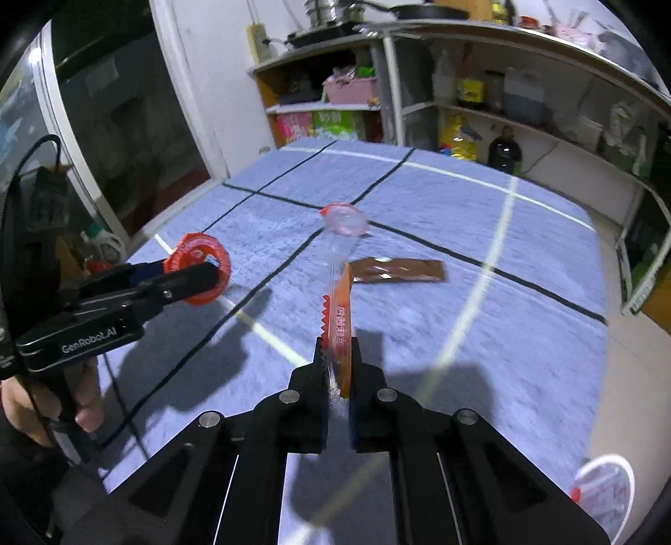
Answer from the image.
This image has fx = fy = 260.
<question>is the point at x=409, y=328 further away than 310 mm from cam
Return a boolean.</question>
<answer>False</answer>
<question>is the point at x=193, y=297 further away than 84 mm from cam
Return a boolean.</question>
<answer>True</answer>
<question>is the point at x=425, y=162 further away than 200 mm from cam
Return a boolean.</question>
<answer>True</answer>
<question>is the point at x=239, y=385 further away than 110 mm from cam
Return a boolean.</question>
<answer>True</answer>
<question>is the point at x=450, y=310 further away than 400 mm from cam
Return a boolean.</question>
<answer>False</answer>
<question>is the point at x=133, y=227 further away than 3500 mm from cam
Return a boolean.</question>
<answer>False</answer>
